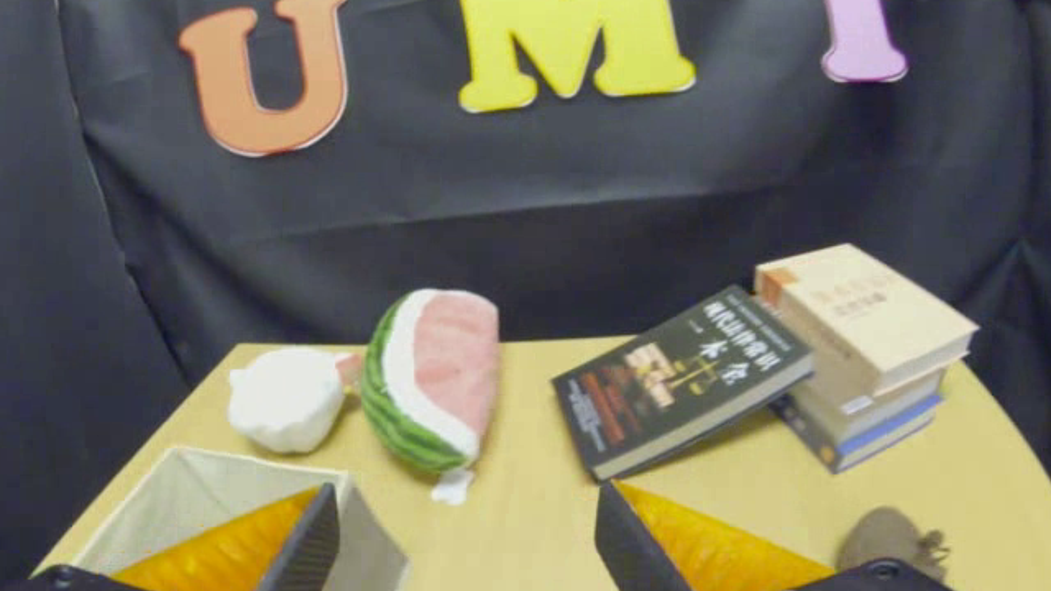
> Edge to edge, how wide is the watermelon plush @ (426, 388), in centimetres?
~14.7 centimetres.
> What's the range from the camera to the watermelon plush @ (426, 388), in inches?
~20.8 inches.
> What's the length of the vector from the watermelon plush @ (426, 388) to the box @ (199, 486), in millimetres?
~266 millimetres.
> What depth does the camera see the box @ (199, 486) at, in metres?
~0.418 metres.
